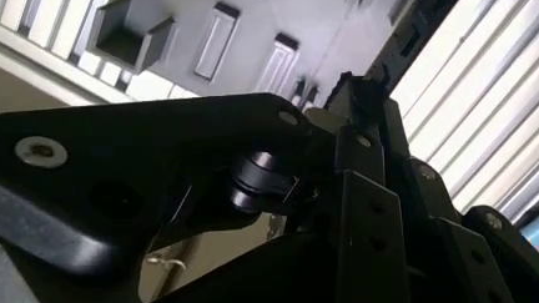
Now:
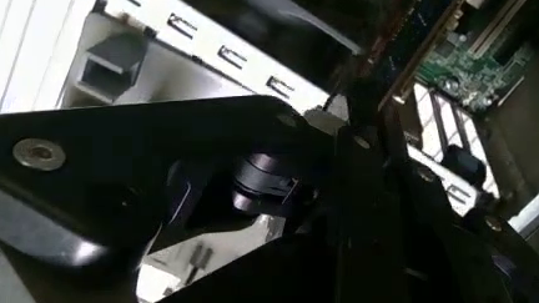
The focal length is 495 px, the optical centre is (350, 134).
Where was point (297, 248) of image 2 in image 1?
on the gripper
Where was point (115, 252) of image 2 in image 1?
on the gripper
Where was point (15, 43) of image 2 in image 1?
out of view
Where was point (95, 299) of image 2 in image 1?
on the gripper
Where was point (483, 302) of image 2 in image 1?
on the gripper
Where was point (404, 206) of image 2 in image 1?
on the gripper
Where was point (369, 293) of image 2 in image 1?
on the gripper
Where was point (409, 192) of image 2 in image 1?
on the gripper
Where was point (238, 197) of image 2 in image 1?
on the gripper
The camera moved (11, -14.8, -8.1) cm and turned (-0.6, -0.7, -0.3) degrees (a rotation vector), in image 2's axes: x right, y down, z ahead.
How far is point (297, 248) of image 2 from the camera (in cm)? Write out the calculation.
In image 1: it moves with the camera, so can't triangulate
Estimated depth ≈ 8.5 cm
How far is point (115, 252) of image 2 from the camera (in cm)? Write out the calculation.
In image 1: it moves with the camera, so can't triangulate
Estimated depth ≈ 6.6 cm
